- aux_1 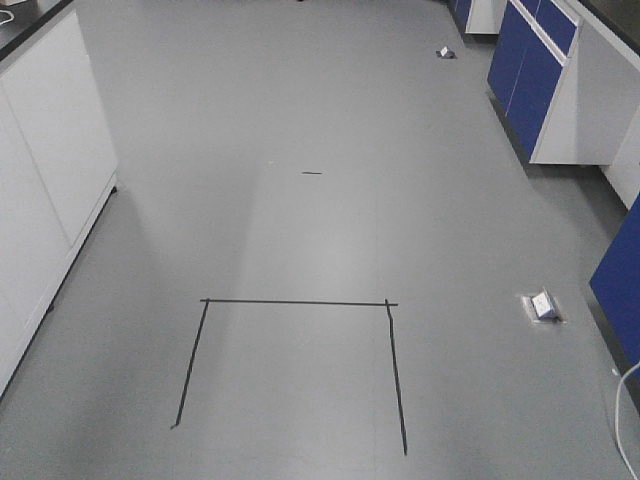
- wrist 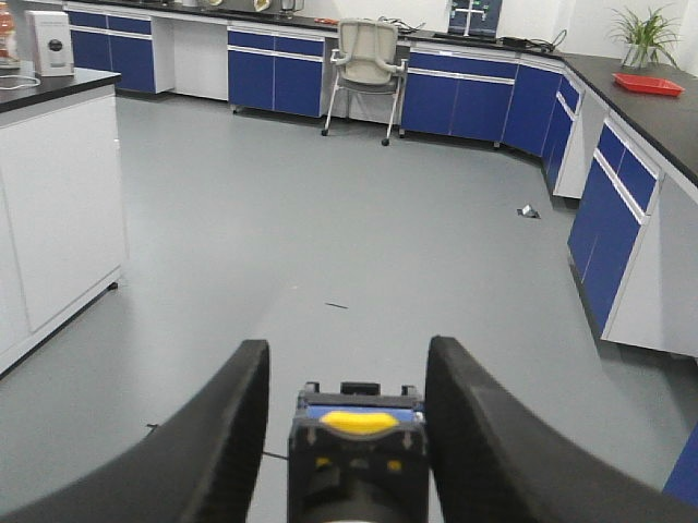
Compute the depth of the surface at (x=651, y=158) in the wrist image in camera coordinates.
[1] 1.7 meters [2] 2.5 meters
1
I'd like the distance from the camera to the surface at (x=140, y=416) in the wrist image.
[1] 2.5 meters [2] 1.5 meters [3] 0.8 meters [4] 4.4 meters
2
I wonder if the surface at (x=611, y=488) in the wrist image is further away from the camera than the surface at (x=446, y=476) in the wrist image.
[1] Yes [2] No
2
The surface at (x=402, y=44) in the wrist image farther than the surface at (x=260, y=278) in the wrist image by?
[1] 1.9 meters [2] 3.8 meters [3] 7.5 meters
1
